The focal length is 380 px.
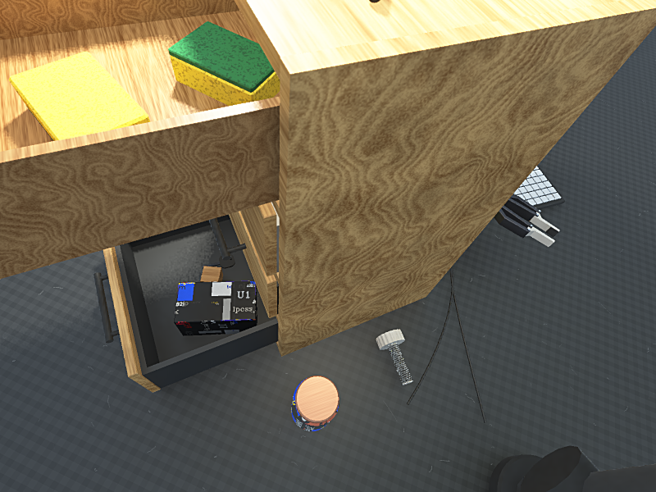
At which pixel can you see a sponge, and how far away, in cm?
[76,97], 31.0 cm

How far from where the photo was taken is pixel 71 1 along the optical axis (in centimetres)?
37.9

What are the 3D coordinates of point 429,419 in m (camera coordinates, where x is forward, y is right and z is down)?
(0.650, 0.172, 0.295)

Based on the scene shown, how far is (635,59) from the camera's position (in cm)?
132.4

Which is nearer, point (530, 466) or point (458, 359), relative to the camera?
point (530, 466)

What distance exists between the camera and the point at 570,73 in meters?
0.31

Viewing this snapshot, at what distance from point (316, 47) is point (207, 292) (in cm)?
49.6

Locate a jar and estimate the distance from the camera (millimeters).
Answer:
[315,403], 538 millimeters

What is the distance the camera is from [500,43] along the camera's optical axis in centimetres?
24.3

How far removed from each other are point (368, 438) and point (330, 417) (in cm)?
12.1

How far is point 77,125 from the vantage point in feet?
0.97

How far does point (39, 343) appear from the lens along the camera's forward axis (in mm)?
641

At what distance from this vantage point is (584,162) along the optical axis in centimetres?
102.4

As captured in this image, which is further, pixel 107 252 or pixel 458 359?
pixel 458 359

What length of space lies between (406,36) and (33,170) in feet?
0.73

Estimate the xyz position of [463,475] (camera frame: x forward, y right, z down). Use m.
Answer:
(0.613, 0.218, 0.368)

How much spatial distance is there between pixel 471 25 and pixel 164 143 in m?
0.20

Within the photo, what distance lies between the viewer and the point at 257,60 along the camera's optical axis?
0.36 metres

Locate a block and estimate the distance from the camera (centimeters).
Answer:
(211, 274), 68.7 centimeters

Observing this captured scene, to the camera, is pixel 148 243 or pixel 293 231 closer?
pixel 293 231
